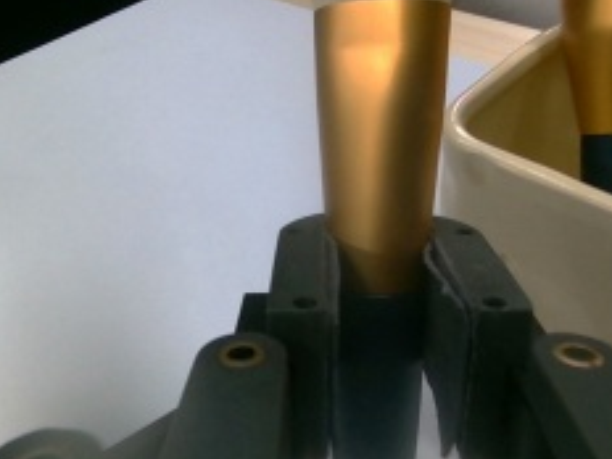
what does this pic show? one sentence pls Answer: A dark gripper holding a gold and black cylindrical object over a pale surface, next to an off-white container.
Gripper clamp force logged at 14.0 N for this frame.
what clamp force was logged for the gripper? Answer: 14.0 N
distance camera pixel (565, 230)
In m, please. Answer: 0.128
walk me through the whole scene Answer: Two dark gripper fingers are closed on an upright gold and black cylindrical object in the foreground. To the right is an off-white container with rounded corners, with another gold and black piece visible at it. A plain pale surface fills the left side, with a black area in the top left corner.
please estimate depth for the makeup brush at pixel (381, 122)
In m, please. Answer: 0.080
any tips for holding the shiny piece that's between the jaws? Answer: Grip it firmly but gently so the smooth metallic finish doesn't get scratched or slip.
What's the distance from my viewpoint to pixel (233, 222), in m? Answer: 0.300
